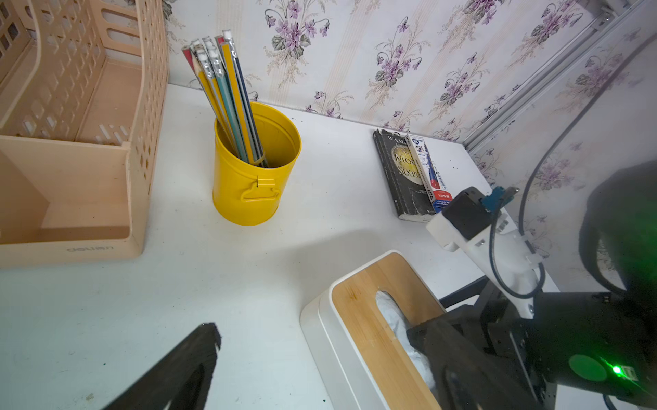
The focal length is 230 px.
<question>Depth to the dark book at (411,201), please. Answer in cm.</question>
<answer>45.0 cm</answer>
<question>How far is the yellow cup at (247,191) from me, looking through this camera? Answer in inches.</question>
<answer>9.5 in</answer>
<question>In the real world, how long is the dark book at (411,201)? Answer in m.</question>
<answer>0.222 m</answer>
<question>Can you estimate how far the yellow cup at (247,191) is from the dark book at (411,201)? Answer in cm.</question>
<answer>32.7 cm</answer>
